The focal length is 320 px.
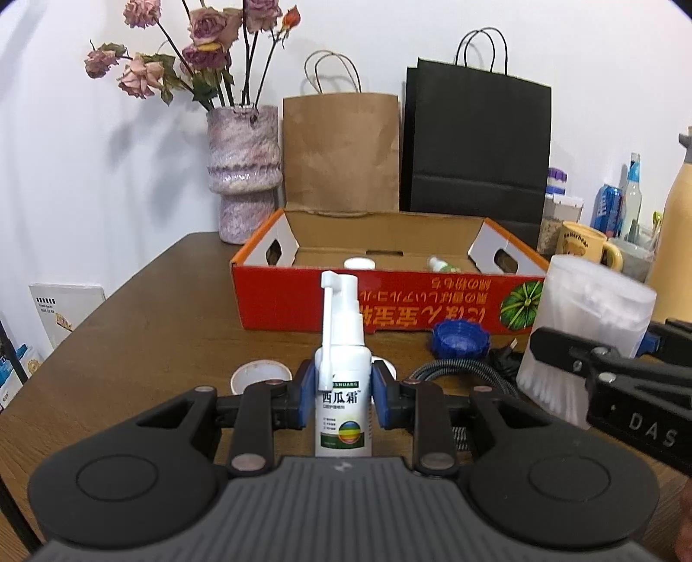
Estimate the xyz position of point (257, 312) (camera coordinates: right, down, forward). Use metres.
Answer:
(-0.085, 0.023, 0.305)

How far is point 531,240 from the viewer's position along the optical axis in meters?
0.525

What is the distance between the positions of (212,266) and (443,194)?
0.386m

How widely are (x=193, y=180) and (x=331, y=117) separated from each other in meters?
0.325

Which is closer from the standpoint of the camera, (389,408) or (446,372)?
(389,408)

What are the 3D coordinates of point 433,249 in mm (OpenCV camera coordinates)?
(145, -64, 509)

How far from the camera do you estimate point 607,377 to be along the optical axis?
0.296 feet

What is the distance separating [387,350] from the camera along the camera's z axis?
29.3 cm

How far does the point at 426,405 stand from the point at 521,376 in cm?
11.9

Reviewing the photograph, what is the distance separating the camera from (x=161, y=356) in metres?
0.270

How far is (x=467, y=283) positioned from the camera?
11.15 inches

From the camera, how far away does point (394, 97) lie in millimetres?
492

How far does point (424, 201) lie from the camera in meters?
0.508

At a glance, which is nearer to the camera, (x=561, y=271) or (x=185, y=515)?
(x=185, y=515)

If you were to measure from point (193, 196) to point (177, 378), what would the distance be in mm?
501

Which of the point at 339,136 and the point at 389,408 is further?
the point at 339,136

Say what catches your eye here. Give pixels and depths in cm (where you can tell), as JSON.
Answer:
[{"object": "open red cardboard box", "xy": [389, 302], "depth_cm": 29.5}, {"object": "coiled braided cable", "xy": [458, 371]}, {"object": "blue lid", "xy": [461, 340], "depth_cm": 28.1}, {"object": "small green-topped bottle", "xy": [441, 265]}, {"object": "vase", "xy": [242, 172], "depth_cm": 48.1}, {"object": "white spray bottle", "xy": [344, 389], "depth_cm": 13.7}]

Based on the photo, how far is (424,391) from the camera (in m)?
0.098
